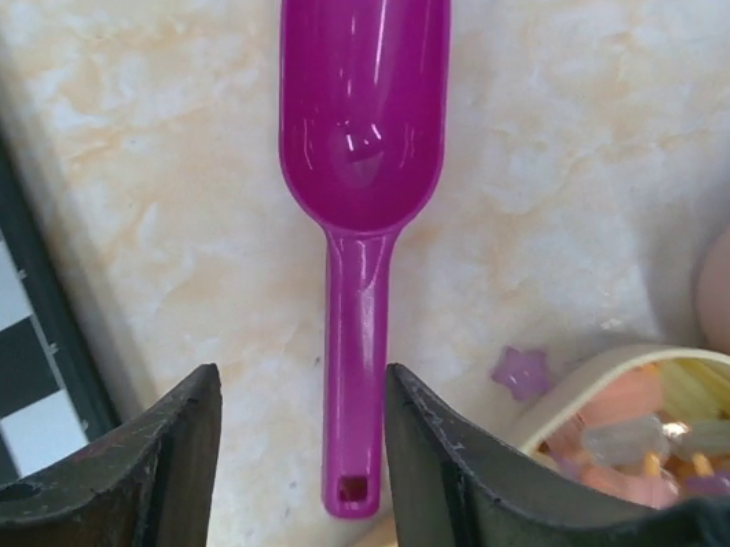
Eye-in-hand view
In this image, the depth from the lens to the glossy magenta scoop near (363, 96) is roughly twenty-one centimetres.
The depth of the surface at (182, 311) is twenty-six centimetres.
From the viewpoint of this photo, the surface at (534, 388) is twenty-four centimetres away.
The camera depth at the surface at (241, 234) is twenty-six centimetres.
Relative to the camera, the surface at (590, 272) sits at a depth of twenty-four centimetres.
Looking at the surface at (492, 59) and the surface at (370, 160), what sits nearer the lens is the surface at (370, 160).
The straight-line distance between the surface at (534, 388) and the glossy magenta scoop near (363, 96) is thirteen centimetres.
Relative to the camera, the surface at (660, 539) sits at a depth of four centimetres.
